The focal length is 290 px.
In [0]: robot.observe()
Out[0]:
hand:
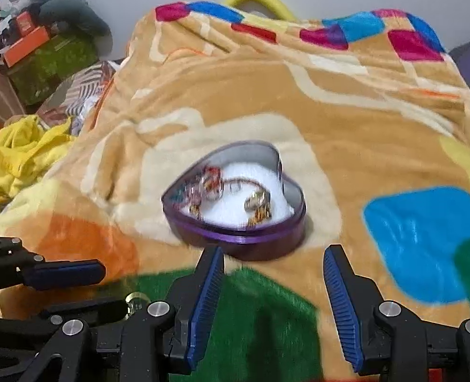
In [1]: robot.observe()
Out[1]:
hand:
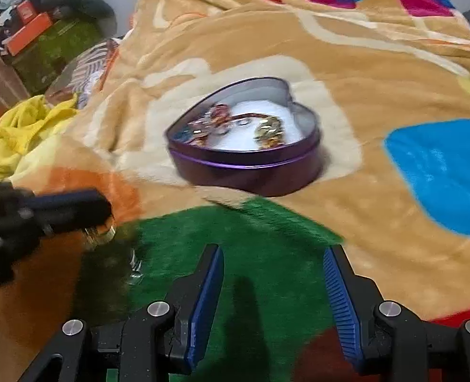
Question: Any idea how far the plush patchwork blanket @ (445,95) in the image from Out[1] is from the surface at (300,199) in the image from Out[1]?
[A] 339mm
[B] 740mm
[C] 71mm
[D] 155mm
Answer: D

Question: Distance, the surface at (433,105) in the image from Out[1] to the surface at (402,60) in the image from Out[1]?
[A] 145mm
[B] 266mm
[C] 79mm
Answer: C

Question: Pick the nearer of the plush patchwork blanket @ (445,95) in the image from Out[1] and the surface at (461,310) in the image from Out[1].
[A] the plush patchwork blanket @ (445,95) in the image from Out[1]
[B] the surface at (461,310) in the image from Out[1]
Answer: B

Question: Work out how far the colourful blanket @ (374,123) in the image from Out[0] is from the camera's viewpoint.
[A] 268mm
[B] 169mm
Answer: A

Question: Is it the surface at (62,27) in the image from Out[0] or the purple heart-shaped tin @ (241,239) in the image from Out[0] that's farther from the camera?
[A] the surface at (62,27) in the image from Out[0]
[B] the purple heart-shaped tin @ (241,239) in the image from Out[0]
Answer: A

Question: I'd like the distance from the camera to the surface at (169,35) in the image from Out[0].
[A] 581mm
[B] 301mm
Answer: A

